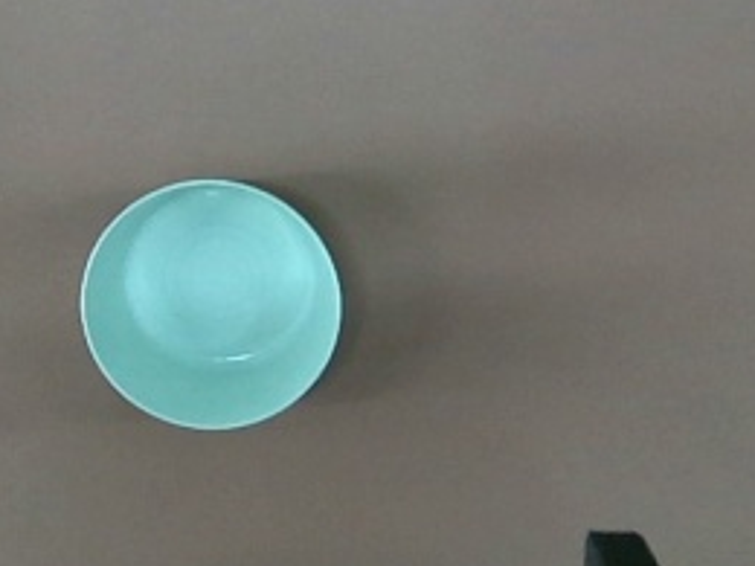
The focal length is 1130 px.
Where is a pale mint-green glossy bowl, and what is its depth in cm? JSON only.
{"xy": [213, 306], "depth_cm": 56.5}
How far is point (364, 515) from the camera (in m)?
0.593
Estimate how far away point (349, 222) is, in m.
0.561
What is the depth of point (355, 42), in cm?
54.3
